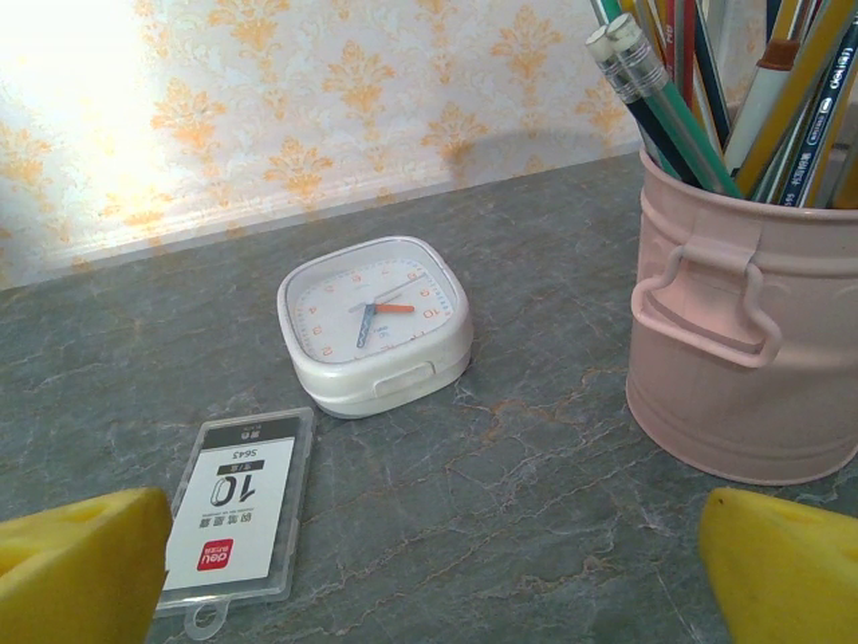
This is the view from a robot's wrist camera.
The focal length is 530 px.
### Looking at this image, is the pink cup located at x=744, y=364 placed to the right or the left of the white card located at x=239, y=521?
right

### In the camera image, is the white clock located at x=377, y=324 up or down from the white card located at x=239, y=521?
up

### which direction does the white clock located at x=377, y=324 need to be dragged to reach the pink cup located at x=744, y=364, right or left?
right

